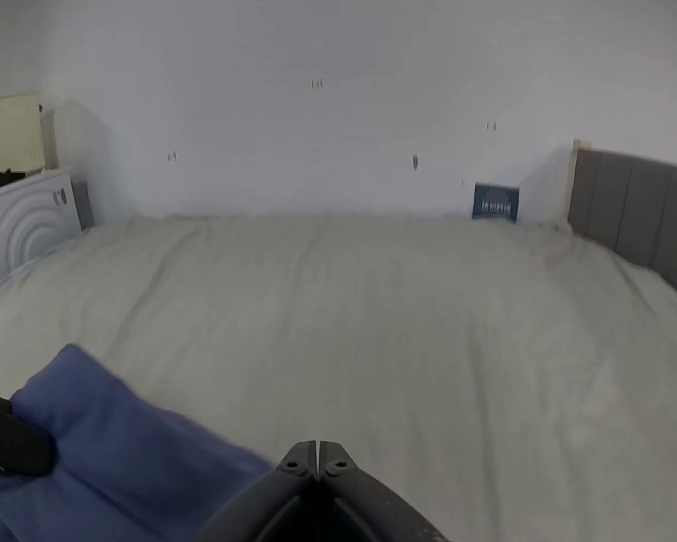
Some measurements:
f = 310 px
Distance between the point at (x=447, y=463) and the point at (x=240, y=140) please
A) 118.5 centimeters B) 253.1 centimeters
A

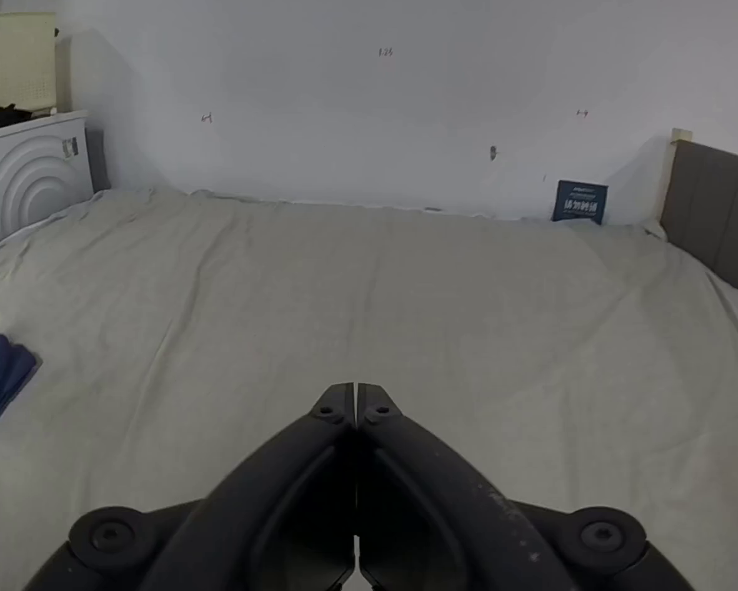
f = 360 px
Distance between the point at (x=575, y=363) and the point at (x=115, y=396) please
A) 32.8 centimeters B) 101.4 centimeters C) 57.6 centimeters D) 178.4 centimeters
C

